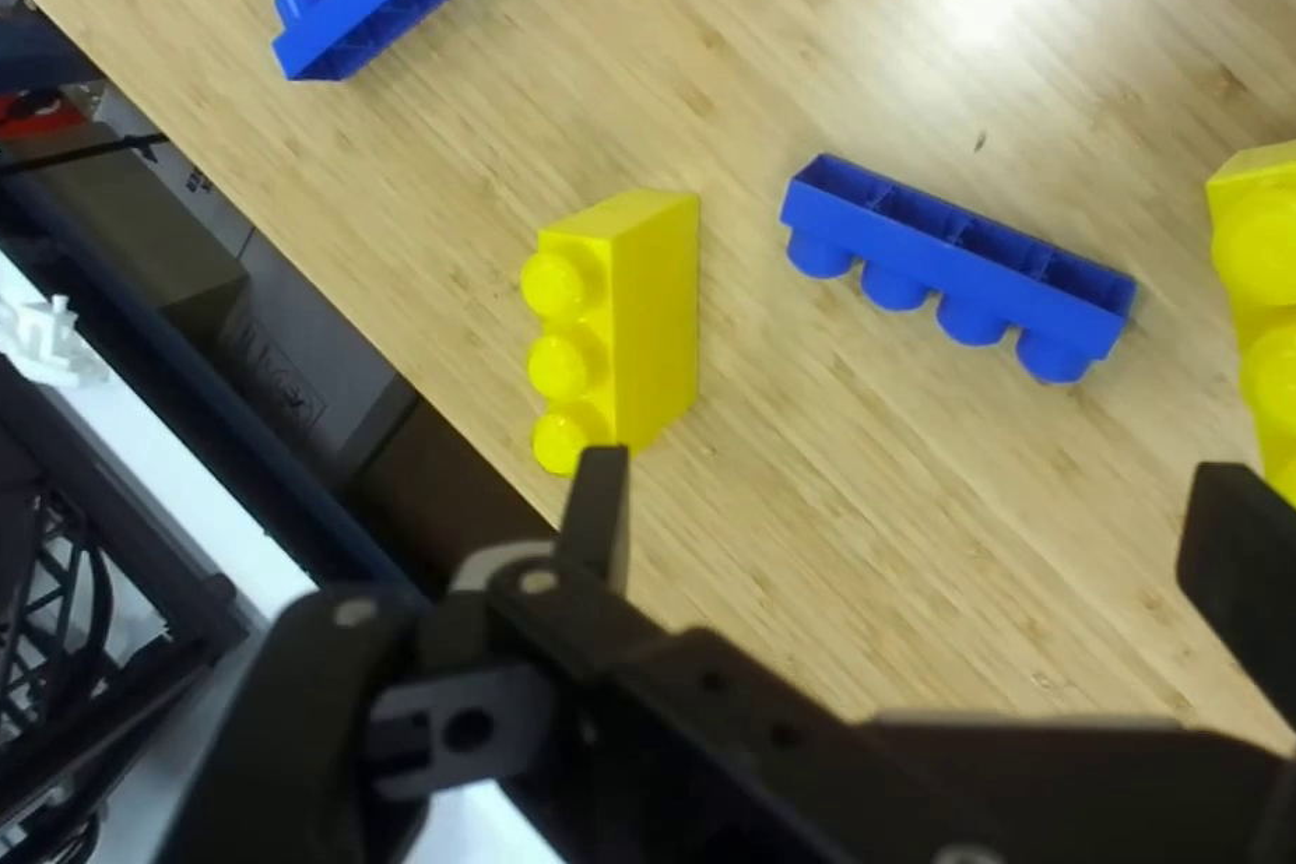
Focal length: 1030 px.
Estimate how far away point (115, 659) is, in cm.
68.5
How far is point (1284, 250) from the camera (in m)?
0.23
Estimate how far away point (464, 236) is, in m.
0.52
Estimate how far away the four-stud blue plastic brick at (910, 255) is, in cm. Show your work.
Actual size: about 13.1 cm
Opposite edges: (783, 203), (1116, 341)
Apparent size = sqrt((1116 - 783)^2 + (341 - 203)^2) = 360 px
Depth = focal length * actual size / apparent size = 1030 * 13.1 / 360 = 37.5 cm
